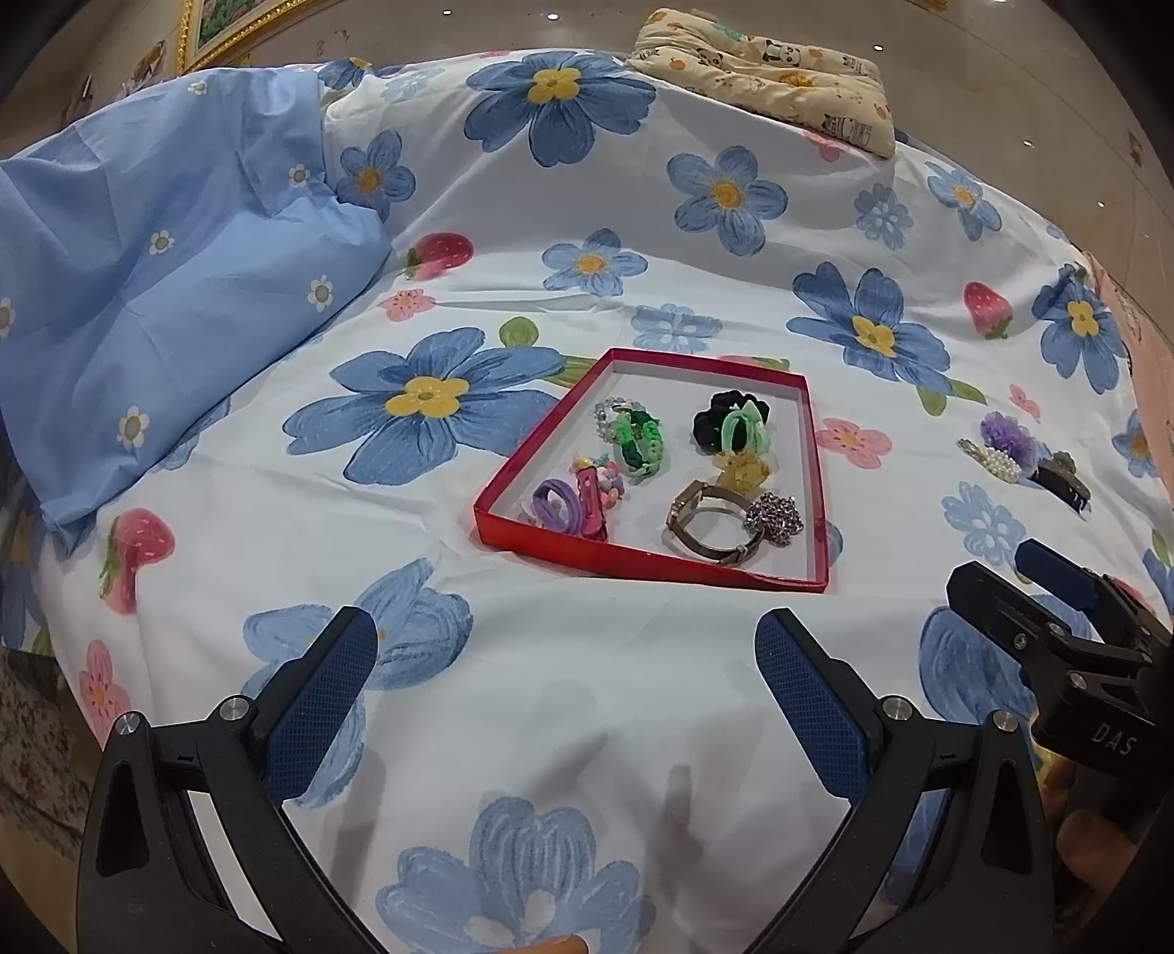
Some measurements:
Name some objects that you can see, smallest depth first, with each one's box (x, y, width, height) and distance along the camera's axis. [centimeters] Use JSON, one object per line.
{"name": "brown wristwatch", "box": [666, 480, 99, 86], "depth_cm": 27.2}
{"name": "purple hair tie", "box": [532, 479, 51, 55], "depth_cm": 28.6}
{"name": "green hair tie", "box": [720, 400, 50, 56], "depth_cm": 33.1}
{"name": "black scrunchie", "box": [693, 390, 76, 64], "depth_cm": 35.4}
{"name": "green hair tie", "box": [606, 408, 57, 71], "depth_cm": 35.9}
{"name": "red shallow box", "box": [474, 349, 355, 243], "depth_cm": 44.9}

